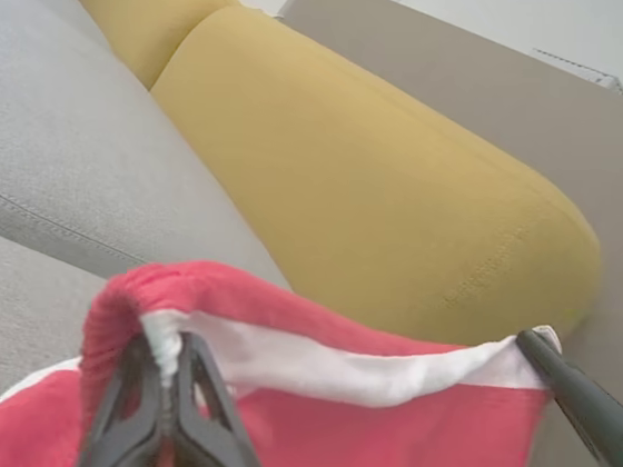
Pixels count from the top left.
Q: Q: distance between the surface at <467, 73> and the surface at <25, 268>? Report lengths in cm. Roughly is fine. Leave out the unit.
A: 120
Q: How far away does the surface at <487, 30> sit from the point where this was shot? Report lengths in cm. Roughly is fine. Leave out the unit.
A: 171
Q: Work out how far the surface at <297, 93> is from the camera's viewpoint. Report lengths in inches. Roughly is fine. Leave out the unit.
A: 44
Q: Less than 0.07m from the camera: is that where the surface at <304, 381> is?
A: no
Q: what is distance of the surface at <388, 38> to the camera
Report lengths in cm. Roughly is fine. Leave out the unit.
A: 154
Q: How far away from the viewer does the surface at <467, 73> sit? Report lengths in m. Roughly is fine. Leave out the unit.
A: 1.33
